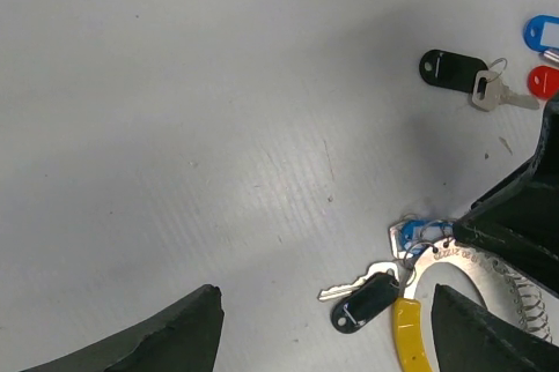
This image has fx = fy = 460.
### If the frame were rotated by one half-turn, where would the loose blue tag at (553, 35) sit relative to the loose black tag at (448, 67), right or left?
Left

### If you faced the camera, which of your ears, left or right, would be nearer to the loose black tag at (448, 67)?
Left

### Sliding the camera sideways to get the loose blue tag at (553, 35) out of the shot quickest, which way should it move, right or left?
Left

